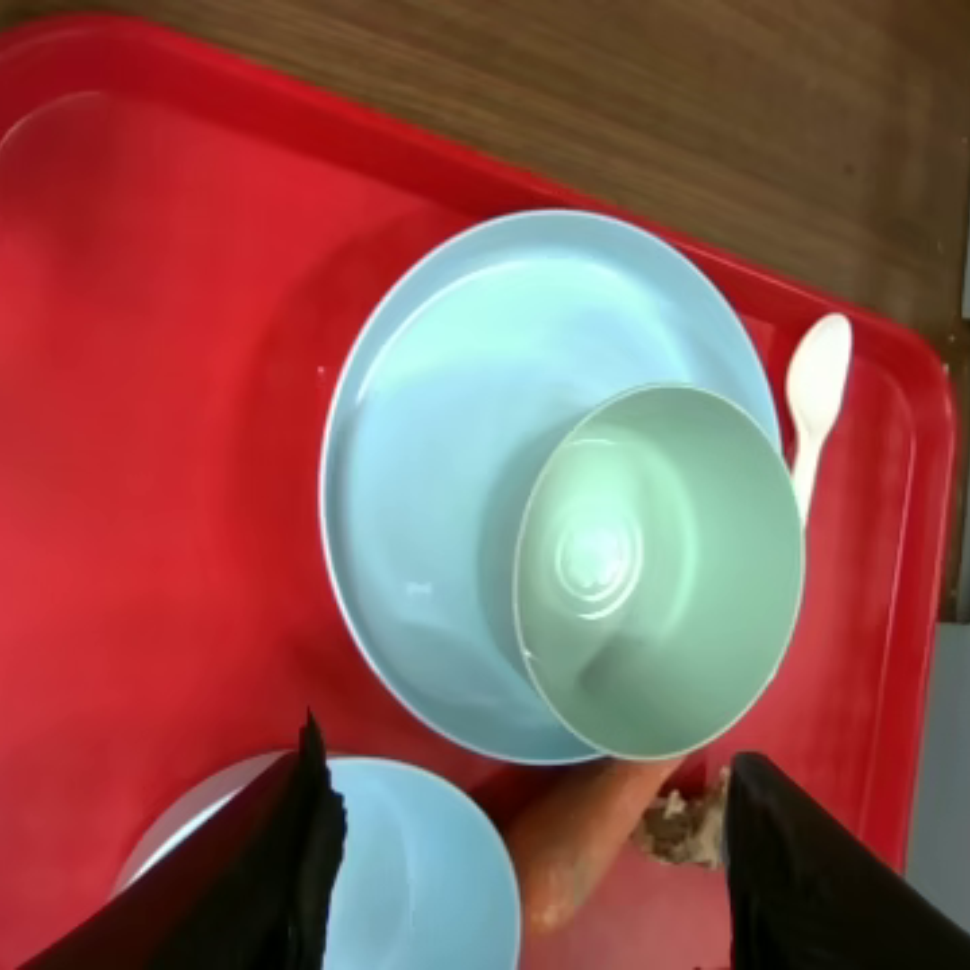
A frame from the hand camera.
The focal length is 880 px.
Estimate the left/right move needed to align the gripper with the smooth pale green bowl at (x=658, y=564). I need it in millimeters. Digits only. Use signs: + is left.

-48

Estimate the left/right move needed to align the gripper with the white plastic spoon at (x=828, y=346). I need it in millimeters. Digits only. Use signs: + is left.

-123

